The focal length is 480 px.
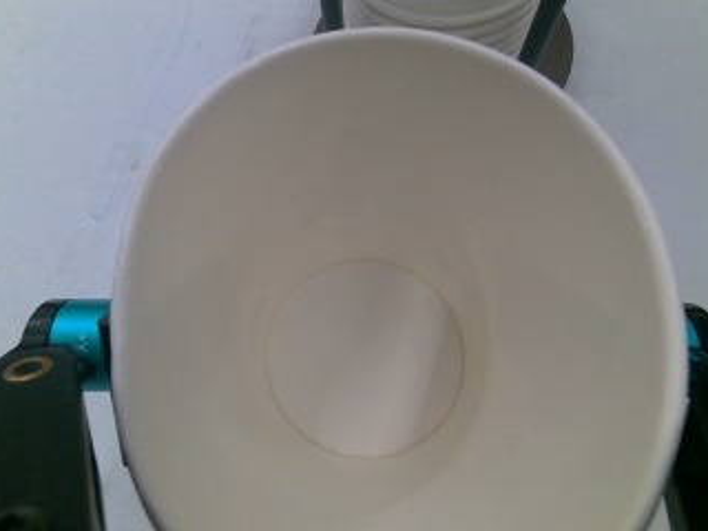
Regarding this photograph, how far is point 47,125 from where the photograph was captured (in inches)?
8.64

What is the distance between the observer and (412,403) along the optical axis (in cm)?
11.7

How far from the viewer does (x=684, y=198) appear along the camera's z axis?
18.4 centimetres

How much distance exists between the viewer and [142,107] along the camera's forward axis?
219mm

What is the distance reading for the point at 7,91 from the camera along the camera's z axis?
9.02 inches

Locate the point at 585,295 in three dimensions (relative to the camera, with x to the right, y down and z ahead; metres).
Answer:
(0.039, 0.005, 0.084)

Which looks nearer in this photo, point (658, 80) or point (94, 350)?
point (94, 350)

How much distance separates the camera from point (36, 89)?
0.748ft

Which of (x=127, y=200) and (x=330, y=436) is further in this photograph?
(x=127, y=200)

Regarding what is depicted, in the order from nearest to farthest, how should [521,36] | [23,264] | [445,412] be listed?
[445,412], [521,36], [23,264]

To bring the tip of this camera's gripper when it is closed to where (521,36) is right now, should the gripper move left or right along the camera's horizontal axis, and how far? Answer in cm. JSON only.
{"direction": "right", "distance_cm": 5.4}

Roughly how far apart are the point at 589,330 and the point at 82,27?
27.6 cm

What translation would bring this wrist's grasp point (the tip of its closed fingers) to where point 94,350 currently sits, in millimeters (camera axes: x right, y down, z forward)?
(-44, 7, -37)

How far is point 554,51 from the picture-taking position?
0.198 metres

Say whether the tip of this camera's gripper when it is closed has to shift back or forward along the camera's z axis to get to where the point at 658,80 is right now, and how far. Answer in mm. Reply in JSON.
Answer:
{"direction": "forward", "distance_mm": 89}

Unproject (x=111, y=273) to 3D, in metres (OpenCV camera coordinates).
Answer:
(-0.099, 0.003, 0.190)

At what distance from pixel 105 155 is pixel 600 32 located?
225mm

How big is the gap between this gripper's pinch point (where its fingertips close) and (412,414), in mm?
31

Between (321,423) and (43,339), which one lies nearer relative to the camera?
(43,339)

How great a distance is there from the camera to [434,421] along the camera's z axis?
0.374ft

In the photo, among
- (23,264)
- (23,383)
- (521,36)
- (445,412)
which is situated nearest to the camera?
(23,383)

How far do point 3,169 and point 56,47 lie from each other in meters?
0.073

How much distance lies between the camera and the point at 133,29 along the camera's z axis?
0.778ft

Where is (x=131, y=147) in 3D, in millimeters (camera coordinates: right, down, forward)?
(-101, -54, 211)

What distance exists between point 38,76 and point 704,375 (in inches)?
11.27

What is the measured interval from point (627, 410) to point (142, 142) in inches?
8.21

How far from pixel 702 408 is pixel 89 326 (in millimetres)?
94
